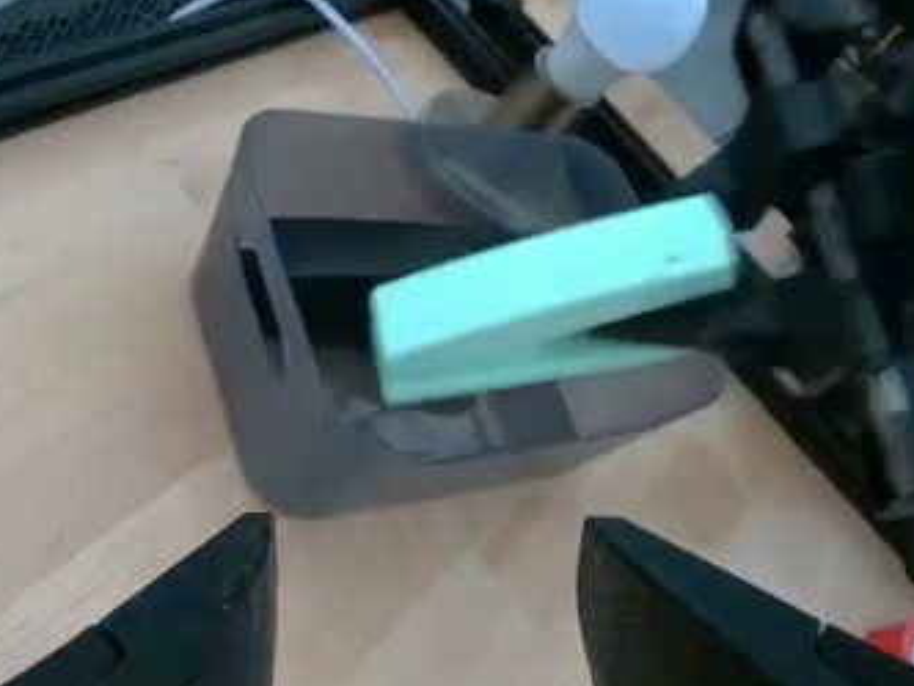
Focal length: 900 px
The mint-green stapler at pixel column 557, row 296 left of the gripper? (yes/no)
no
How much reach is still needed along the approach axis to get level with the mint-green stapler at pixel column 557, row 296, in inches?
7.0 inches
